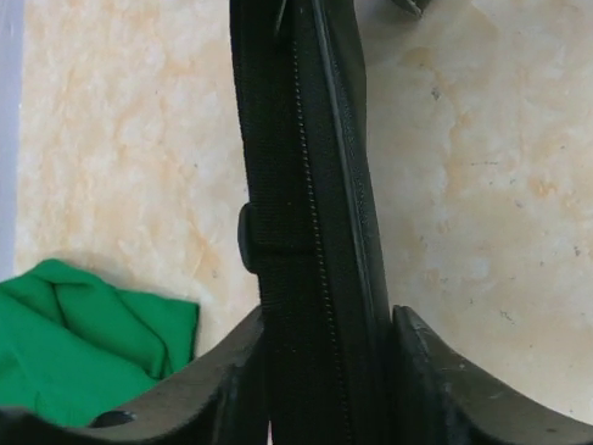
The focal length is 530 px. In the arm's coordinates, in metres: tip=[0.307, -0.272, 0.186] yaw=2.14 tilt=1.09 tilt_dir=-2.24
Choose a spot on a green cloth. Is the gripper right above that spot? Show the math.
Green cloth: at (94, 339)
Where the gripper would land: (495, 323)
Offset right in the picture ~ -0.295 m
Offset up in the picture ~ -0.013 m
Picture right, in the arm's axes = (cos(yaw), sin(yaw)) = (cos(2.14), sin(2.14)) = (-0.539, 0.842)
Picture up, in the arm's axes = (-sin(yaw), cos(yaw)) = (-0.842, -0.539)
Move = offset right * picture right + offset up * picture up = -0.295 * (-0.539, 0.842) + (-0.013) * (-0.842, -0.539) = (0.170, -0.241) m
Goal = tip + move = (0.307, -0.272) + (0.170, -0.241) = (0.477, -0.513) m
Length of the move = sqrt(0.170**2 + (-0.241)**2) = 0.295 m
Lined up (within 0.02 m)? 0.295 >= 0.02, so no
